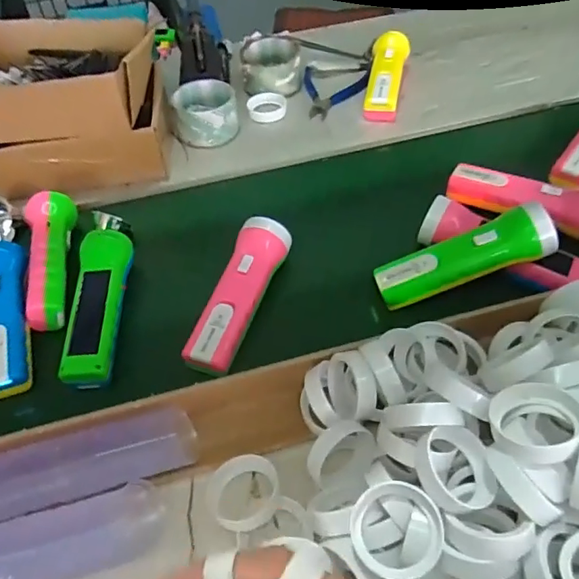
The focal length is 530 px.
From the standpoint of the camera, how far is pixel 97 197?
65.6 centimetres

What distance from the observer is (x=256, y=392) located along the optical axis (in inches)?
17.26

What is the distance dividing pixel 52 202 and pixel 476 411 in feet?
1.567

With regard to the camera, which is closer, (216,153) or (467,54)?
(216,153)

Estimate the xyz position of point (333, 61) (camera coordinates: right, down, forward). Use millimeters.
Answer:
(68, -353, 825)

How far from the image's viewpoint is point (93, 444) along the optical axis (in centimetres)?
39.6

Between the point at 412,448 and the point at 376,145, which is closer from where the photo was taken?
the point at 412,448

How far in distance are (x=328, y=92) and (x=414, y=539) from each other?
615 millimetres

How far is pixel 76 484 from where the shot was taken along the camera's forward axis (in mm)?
392

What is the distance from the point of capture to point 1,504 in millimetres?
381

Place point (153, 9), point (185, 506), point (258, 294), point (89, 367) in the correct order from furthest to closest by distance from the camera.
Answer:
1. point (153, 9)
2. point (258, 294)
3. point (89, 367)
4. point (185, 506)

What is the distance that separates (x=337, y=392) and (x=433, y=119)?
17.75 inches

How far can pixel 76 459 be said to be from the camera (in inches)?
15.40

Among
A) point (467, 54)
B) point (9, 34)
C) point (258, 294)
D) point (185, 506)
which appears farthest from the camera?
point (467, 54)

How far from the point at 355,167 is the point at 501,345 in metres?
0.371

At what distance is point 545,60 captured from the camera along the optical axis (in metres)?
0.791

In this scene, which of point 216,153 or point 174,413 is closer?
point 174,413

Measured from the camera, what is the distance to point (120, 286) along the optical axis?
0.521 m

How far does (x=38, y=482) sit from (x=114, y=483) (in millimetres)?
53

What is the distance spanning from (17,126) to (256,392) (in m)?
0.395

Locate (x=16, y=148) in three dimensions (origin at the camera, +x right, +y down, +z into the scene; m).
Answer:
(-0.309, -0.160, 0.603)

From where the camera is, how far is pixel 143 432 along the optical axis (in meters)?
0.408

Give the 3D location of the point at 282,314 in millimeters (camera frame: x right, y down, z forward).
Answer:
(-8, 27, 581)
